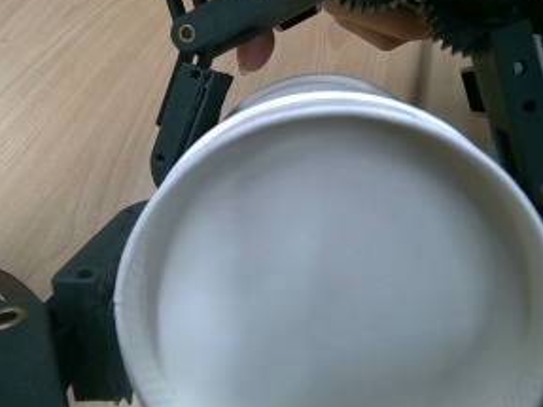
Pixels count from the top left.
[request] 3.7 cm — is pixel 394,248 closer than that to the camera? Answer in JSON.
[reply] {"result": false}
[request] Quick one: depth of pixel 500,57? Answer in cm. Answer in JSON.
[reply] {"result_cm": 10.0}
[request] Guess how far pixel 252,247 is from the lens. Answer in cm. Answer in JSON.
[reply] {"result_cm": 7.2}
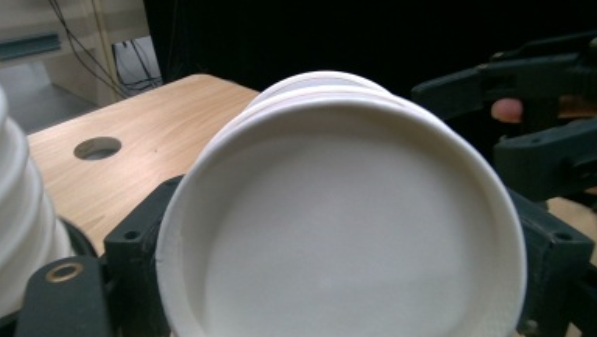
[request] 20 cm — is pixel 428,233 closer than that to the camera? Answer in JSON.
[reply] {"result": true}
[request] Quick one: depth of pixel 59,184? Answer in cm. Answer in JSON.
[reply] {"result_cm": 33.0}
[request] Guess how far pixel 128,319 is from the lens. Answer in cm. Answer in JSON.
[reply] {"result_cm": 7.0}
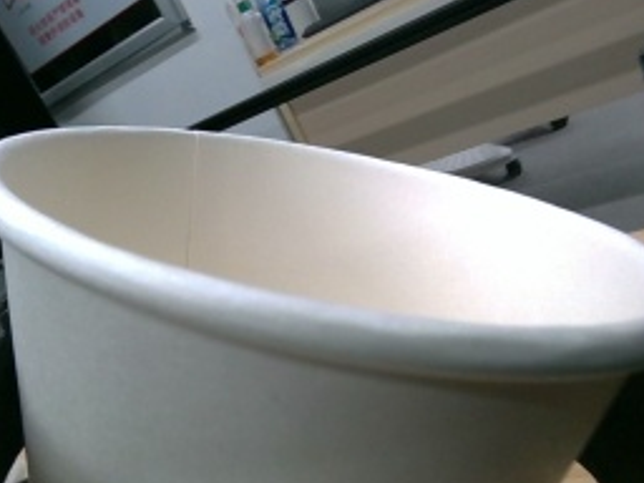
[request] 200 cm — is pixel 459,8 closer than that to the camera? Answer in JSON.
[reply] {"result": true}
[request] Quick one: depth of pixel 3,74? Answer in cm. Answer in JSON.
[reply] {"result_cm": 155.6}
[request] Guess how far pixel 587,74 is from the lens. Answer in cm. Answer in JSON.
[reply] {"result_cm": 133.2}
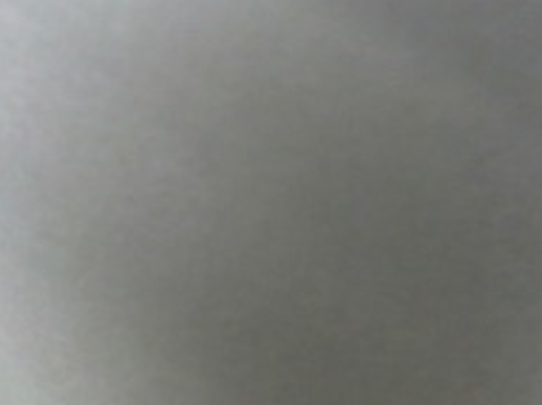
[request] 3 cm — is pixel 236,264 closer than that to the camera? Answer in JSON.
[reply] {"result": false}
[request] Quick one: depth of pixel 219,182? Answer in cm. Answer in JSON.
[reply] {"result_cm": 4.2}
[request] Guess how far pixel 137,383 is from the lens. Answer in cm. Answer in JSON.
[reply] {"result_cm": 4.9}
